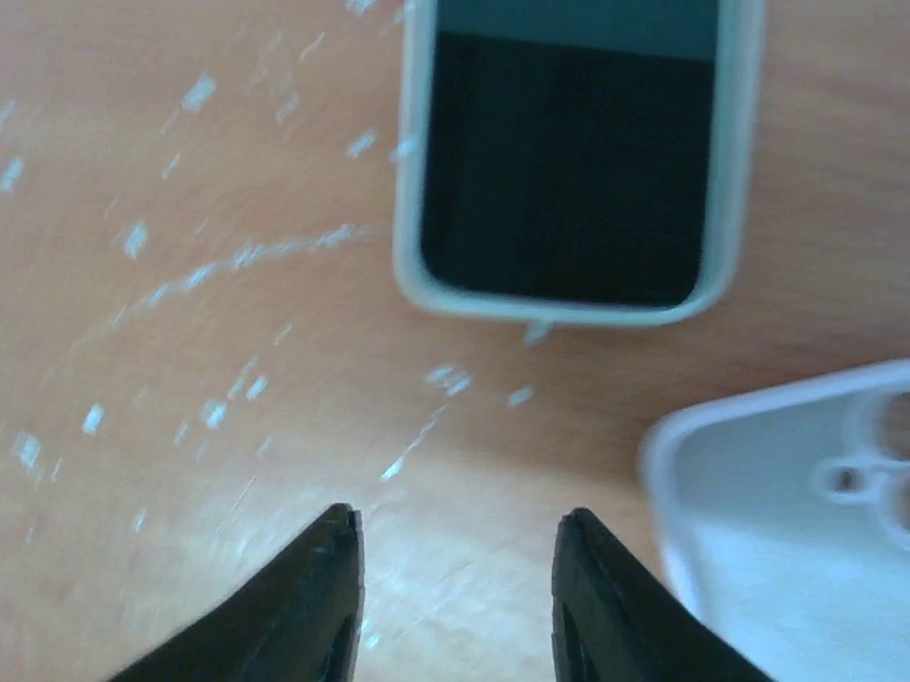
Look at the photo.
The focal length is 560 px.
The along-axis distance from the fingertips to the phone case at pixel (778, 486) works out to 1 in.
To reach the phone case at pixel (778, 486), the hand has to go right.
